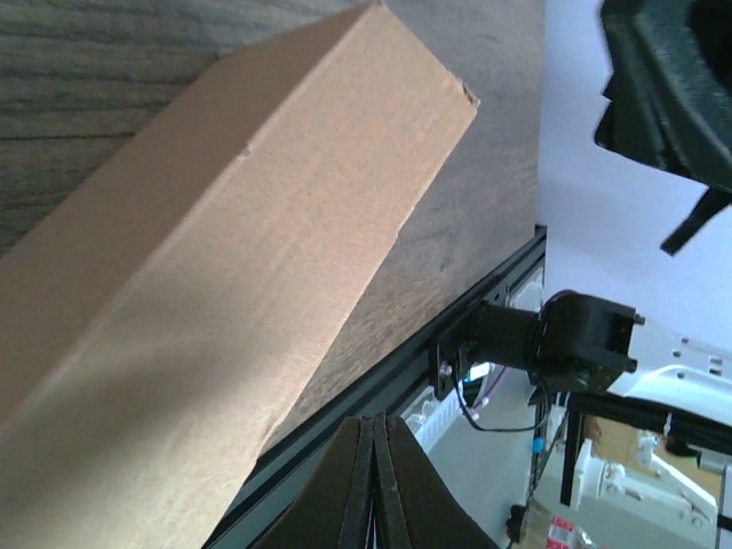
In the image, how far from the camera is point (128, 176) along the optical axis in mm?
141

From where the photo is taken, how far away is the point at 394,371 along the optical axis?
0.37 metres

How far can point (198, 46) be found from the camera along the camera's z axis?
0.630ft

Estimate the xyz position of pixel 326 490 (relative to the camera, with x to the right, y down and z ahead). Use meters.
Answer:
(-0.006, 0.029, 0.062)

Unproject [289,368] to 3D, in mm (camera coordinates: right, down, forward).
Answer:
(-21, 23, 116)

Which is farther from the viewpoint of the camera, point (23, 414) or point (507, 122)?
point (507, 122)

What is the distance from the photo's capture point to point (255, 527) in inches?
10.10

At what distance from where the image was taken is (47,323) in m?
0.10

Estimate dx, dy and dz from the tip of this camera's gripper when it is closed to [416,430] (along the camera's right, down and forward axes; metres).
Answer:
(0.042, 0.105, 0.316)

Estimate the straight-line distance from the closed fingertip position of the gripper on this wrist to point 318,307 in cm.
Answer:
4.1

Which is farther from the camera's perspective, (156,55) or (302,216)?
(156,55)

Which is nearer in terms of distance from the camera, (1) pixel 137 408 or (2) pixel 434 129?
(1) pixel 137 408

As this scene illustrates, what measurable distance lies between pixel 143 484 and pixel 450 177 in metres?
0.37

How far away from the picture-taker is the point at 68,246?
123mm

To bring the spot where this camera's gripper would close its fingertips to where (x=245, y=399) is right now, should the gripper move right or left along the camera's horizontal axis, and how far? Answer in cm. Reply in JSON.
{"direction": "left", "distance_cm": 3.1}

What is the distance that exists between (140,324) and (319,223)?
0.05 m

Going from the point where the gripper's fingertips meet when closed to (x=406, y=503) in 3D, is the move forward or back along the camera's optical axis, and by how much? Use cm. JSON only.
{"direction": "back", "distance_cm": 3.7}

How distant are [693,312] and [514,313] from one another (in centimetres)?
37.0

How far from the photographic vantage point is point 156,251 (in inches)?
3.76

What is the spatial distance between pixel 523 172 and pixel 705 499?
116.5 centimetres

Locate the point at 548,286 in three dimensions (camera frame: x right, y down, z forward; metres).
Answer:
(0.302, 0.014, 0.758)

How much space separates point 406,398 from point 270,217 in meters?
0.31

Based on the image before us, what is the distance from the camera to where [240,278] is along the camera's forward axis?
0.352ft

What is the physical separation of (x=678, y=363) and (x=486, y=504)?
15.31 inches

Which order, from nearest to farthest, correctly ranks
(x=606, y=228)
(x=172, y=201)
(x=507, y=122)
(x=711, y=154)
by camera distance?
(x=172, y=201)
(x=711, y=154)
(x=507, y=122)
(x=606, y=228)

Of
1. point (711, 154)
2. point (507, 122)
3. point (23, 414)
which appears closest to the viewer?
point (23, 414)

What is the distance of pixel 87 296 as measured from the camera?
9.6 centimetres
